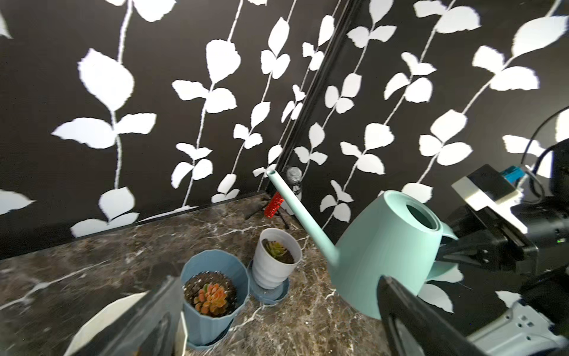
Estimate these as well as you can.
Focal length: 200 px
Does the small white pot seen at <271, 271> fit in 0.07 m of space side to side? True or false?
False

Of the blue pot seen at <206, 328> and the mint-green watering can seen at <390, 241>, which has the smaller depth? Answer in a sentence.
Between the blue pot seen at <206, 328> and the mint-green watering can seen at <390, 241>, the one more in the foreground is the mint-green watering can.

